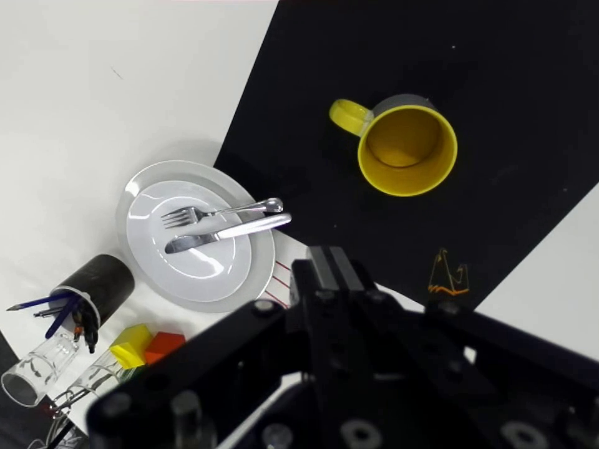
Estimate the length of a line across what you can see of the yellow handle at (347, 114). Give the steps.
Actual size: about 4.1 cm
Edge pixels: (331, 106), (367, 124)
Size in the image = sqrt((367 - 331)^2 + (124 - 106)^2) = 40 px
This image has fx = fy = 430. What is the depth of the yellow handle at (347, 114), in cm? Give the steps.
Distance from the camera = focal length * actual size / size in the image = 430 * 4.1 / 40 = 44.1 cm
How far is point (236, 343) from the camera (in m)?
0.11
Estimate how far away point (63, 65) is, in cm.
55.7
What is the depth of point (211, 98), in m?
0.51
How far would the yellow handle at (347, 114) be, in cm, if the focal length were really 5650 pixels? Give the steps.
Distance from the camera = focal length * actual size / size in the image = 5650 * 4.1 / 40 = 579.1 cm
